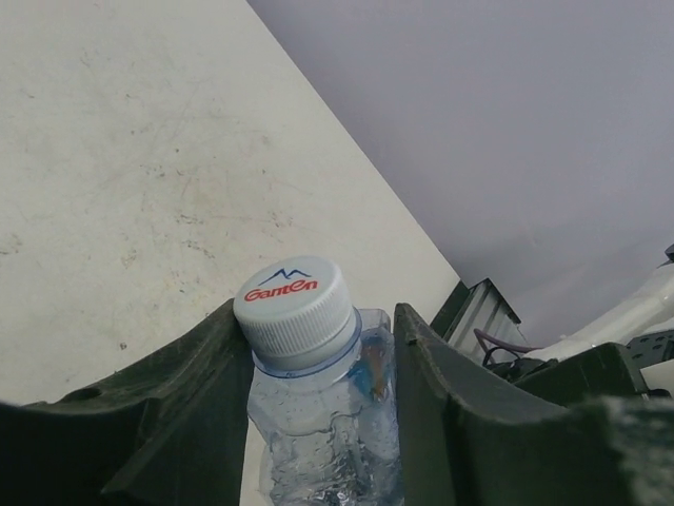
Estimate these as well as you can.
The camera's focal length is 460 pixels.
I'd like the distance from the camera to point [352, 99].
approx. 75.1 cm
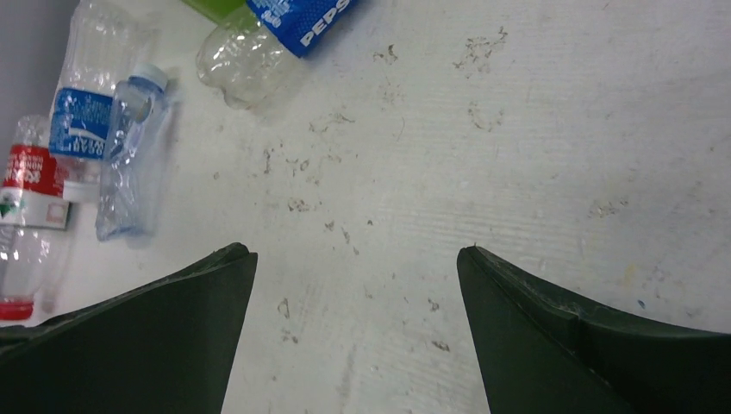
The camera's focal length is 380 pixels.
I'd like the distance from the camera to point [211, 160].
approx. 35.2 cm
